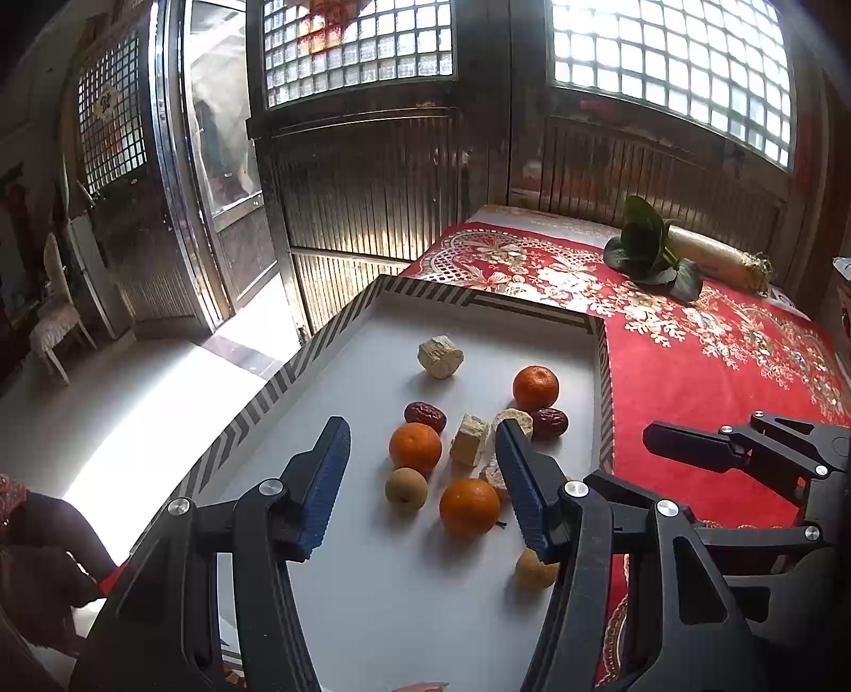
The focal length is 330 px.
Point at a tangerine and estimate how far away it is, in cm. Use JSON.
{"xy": [415, 443], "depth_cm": 18.3}
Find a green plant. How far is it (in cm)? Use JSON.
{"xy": [642, 255], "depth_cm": 38.4}
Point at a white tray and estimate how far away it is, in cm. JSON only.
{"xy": [400, 601], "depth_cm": 13.1}
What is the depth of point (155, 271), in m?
1.402
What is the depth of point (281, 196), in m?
0.949
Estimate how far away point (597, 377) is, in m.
0.240
